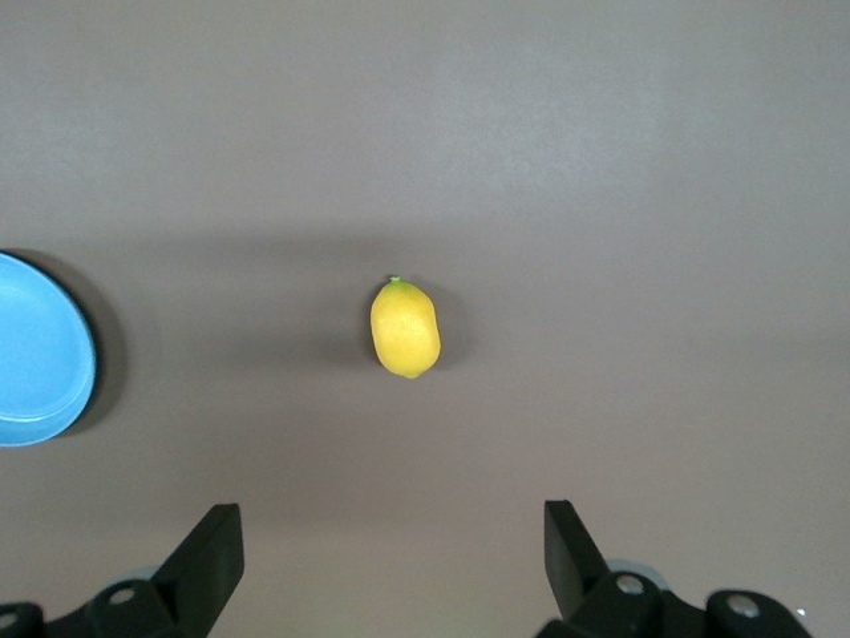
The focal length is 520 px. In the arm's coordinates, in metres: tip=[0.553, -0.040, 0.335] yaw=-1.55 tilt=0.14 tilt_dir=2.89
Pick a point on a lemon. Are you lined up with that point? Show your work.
Lemon: at (405, 335)
Spot straight below the gripper: (423, 306)
Offset right in the image: about -0.015 m
Offset up in the image: about -0.023 m
Image right, in the arm's axes = (cos(yaw), sin(yaw)) = (cos(-1.55), sin(-1.55)) = (0.021, -1.000)
Image up, in the arm's axes = (-sin(yaw), cos(yaw)) = (1.000, 0.021)
Move = offset right * image right + offset up * image up = -0.015 * (0.021, -1.000) + (-0.023) * (1.000, 0.021) = (-0.023, 0.015) m
Target = tip + move = (0.553, -0.040) + (-0.023, 0.015) = (0.530, -0.025) m
Length of the move = sqrt((-0.023)^2 + 0.015^2) = 0.027 m
Lined up (within 0.02 m)? 0.027 >= 0.02, so no
